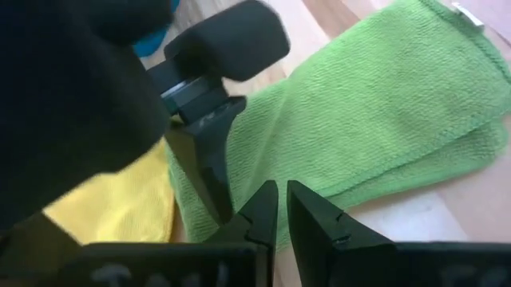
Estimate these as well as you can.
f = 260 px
TCP line-up move for the folded green towel near (383, 112) = 2.4 in to the right, 0.9 in up
depth to the folded green towel near (383, 112) = 5.8 in
